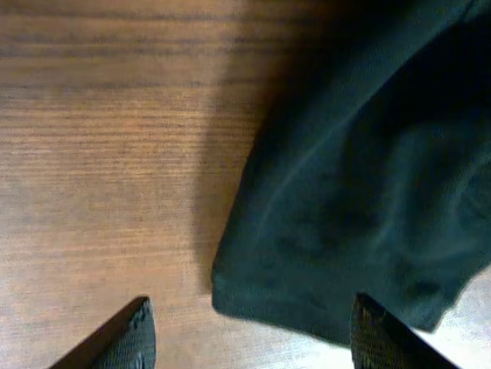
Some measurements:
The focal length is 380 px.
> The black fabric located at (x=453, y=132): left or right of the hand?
right
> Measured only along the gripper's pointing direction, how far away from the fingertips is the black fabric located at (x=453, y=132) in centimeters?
7.8
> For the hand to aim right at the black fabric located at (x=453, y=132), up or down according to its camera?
up
